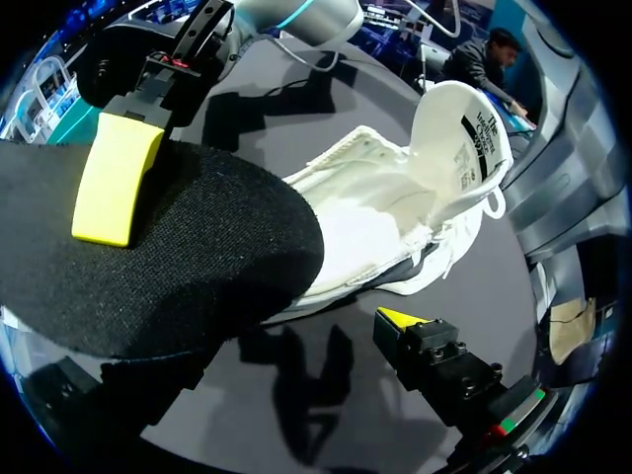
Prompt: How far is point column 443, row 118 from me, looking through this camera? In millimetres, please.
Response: 79

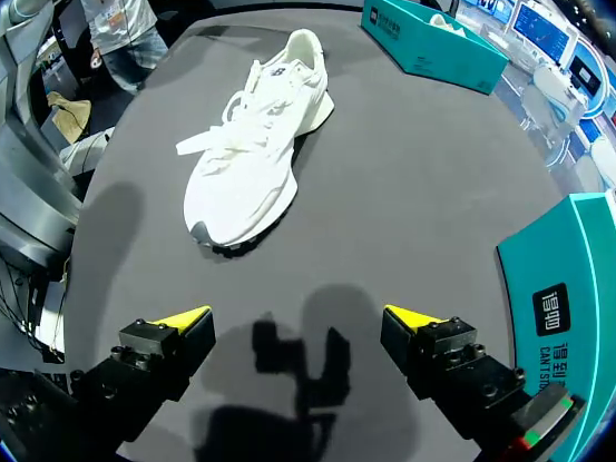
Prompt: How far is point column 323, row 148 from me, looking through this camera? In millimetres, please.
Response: 296

